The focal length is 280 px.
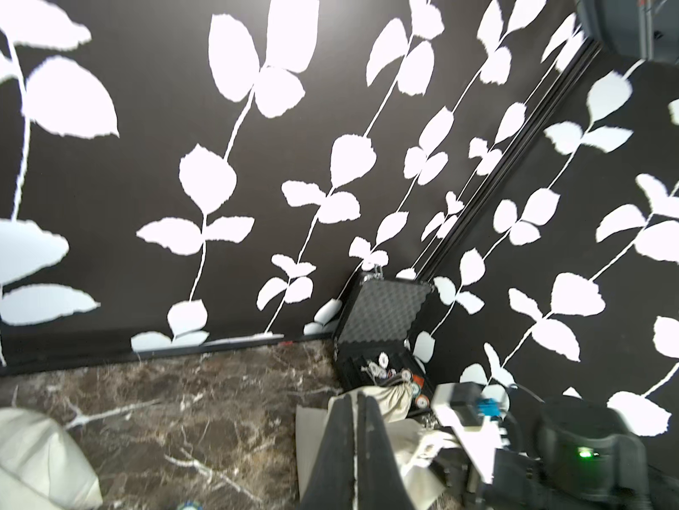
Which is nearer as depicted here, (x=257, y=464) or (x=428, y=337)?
(x=257, y=464)

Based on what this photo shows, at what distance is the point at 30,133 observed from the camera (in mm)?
332

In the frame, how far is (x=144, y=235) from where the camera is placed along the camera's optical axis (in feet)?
1.51

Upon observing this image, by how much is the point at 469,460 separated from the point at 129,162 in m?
0.53

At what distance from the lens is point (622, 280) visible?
585 millimetres

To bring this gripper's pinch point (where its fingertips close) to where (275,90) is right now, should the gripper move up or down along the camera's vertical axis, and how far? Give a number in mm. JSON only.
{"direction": "up", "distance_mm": 271}

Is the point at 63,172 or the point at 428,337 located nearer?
the point at 63,172

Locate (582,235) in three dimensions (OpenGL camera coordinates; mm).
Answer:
(580, 44, -644)

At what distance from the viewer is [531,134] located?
733mm

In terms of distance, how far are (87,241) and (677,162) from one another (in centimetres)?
105.9

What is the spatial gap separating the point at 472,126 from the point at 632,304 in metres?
0.50

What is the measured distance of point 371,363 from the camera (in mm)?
832

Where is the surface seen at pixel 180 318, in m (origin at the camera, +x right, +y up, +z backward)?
(-0.317, -0.117, -0.597)

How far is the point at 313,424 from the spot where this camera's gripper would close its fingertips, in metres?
0.51

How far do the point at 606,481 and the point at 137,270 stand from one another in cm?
63.8

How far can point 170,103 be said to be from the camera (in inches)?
14.54

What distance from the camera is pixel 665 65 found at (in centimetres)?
55.2

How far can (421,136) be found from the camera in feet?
1.94

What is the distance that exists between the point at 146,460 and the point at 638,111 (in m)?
1.12

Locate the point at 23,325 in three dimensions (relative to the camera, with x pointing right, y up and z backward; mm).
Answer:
(-474, -99, -461)

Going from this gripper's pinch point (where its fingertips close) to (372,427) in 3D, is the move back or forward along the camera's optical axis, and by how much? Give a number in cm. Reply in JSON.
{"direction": "back", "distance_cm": 1.9}

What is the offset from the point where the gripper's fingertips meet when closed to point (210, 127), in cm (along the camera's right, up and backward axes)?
(-18.5, 21.6, -31.0)

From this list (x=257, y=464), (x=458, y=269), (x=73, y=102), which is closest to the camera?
(x=73, y=102)

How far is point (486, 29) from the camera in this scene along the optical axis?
50.9cm

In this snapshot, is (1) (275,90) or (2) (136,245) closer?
(1) (275,90)

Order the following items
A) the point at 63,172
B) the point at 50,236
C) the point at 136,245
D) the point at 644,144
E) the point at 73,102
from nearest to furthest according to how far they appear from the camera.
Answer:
the point at 73,102, the point at 63,172, the point at 50,236, the point at 136,245, the point at 644,144

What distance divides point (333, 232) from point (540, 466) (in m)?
0.49
